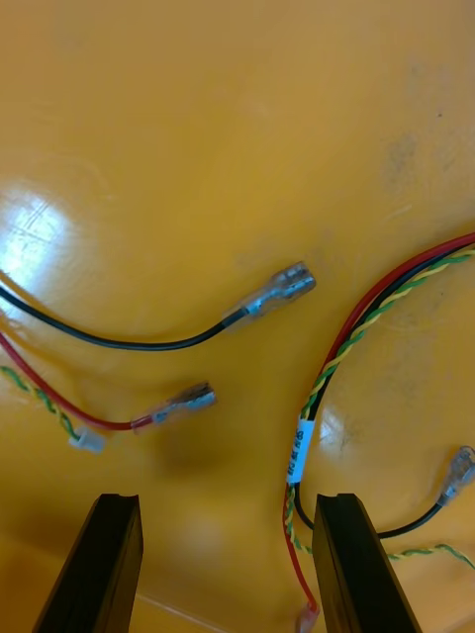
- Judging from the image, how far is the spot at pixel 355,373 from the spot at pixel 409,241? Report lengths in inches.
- Just about 1.4 in.
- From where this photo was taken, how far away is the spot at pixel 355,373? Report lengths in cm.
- 10.3 cm, roughly.
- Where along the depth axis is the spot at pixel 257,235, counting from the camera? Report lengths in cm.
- Estimated at 8.7 cm.
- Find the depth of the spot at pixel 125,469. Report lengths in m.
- 0.116 m, roughly.
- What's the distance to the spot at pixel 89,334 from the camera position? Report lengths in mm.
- That's 97 mm.
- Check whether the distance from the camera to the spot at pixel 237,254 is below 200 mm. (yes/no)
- Yes.
